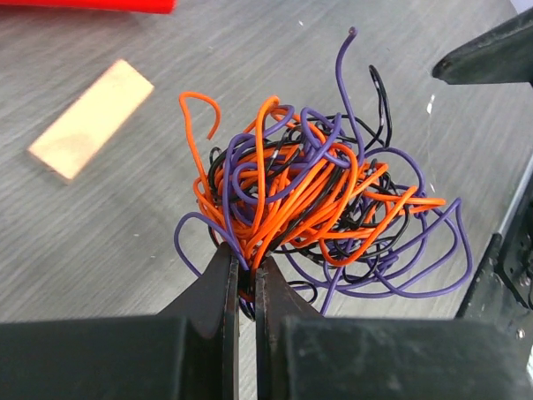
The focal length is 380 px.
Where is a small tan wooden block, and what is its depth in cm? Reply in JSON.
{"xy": [65, 147], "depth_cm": 19.5}
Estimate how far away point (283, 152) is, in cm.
13.5
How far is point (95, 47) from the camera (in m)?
0.225
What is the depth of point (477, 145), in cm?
41.9
